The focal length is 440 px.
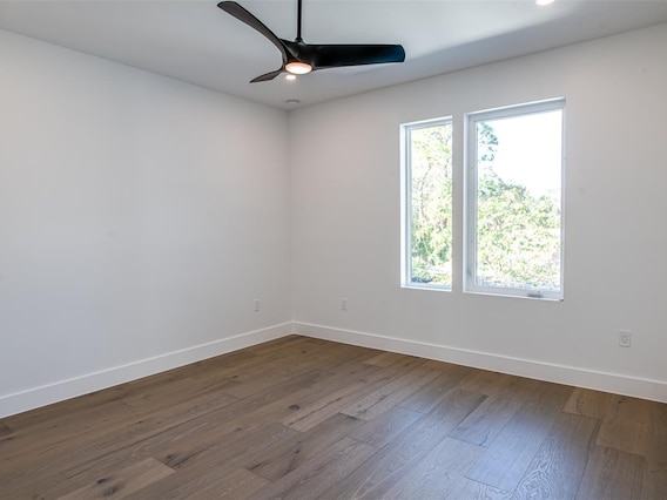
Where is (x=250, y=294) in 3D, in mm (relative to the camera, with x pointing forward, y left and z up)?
(4681, 877, -467)

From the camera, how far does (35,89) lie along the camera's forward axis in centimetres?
312

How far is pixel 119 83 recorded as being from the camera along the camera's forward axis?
3556mm

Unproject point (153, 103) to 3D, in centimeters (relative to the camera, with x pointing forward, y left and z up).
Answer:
(379, 154, 125)

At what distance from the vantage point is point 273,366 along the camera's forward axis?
13.0 feet

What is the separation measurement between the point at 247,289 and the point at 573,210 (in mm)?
3109

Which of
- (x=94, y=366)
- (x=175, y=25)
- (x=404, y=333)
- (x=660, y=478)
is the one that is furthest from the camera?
(x=404, y=333)

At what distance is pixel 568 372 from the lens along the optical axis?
11.0 ft

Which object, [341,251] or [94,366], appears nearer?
[94,366]

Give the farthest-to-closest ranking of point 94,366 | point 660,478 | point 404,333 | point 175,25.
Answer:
point 404,333, point 94,366, point 175,25, point 660,478

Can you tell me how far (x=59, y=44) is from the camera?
319 cm

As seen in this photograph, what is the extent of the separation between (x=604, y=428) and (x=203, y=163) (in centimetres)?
378

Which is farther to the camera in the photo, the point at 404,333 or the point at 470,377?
the point at 404,333

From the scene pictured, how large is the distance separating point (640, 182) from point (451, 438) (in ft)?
7.15

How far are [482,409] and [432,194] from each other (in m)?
1.99

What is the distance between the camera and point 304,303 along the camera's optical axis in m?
5.07

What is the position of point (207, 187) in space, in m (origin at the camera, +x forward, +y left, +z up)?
(4.24, 1.21, 0.60)

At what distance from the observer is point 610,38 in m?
3.11

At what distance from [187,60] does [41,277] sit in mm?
1958

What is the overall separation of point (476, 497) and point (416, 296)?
2.26 metres

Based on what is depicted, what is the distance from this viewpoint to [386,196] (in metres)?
4.32

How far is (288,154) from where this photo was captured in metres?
5.07

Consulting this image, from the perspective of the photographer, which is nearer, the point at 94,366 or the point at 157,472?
the point at 157,472
